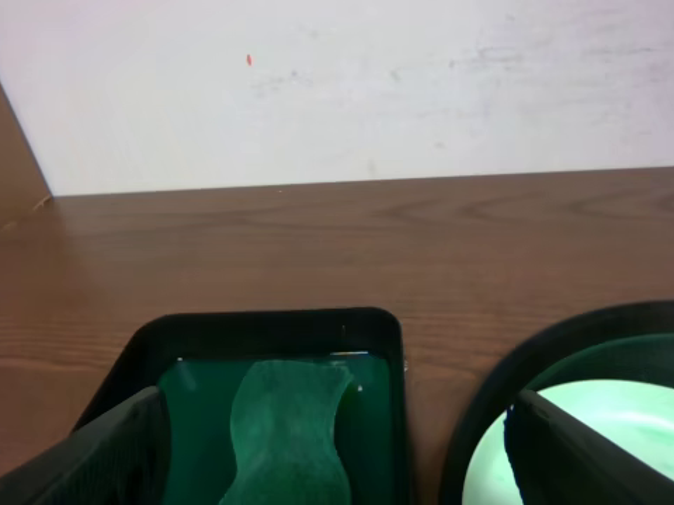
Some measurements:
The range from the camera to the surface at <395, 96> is 21.7 inches.
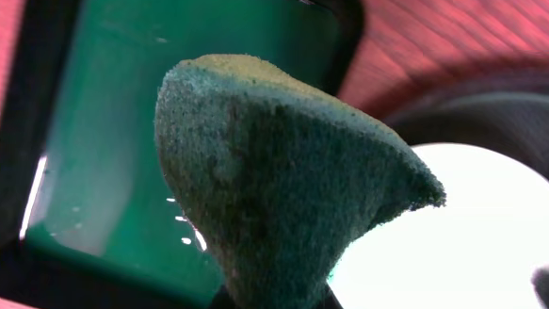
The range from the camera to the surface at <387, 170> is 2.6 inches.
